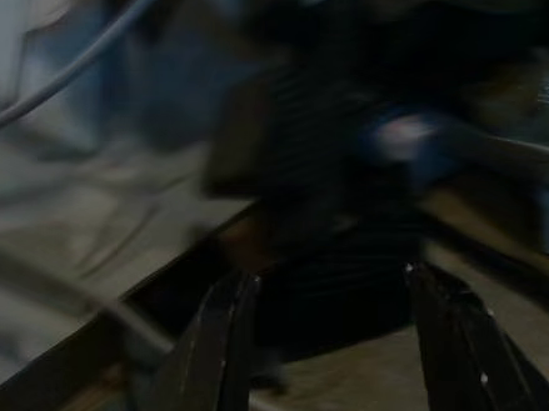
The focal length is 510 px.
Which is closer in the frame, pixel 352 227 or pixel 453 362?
pixel 453 362

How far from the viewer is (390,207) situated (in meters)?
0.172

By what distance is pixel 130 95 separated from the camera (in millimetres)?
161

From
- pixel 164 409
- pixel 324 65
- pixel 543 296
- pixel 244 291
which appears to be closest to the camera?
pixel 164 409

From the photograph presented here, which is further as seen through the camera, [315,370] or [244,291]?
[315,370]

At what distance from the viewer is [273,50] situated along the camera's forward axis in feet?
0.482

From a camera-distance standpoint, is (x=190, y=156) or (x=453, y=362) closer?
(x=453, y=362)

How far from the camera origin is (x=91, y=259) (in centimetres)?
15.6

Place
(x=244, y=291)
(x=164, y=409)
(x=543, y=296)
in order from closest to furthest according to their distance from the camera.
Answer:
1. (x=164, y=409)
2. (x=244, y=291)
3. (x=543, y=296)

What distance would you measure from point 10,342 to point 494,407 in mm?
129

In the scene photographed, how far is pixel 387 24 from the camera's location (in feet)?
0.519

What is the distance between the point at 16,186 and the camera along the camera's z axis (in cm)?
15.4

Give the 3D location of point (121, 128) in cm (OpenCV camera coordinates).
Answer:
(-4.8, -2.4, 16.2)

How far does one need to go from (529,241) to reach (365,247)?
6.8cm

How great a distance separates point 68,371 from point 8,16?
118mm

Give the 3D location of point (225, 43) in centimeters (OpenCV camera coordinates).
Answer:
(-1.4, -4.9, 15.3)

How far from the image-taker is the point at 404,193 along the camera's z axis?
17.9 centimetres

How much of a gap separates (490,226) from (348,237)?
0.211 feet

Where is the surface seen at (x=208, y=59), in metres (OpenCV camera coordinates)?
(-0.020, -0.045, 0.157)

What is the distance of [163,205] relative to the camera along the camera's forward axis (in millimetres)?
166

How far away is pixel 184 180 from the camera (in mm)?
168

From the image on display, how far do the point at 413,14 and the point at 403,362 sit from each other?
0.111 meters

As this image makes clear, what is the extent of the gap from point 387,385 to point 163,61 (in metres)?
0.124
